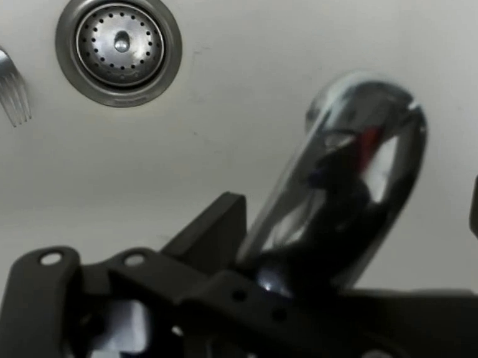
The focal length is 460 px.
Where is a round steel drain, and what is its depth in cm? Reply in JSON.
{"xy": [119, 36], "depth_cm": 42.8}
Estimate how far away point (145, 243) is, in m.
0.456
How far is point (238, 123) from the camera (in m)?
0.451
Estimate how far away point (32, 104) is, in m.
0.423
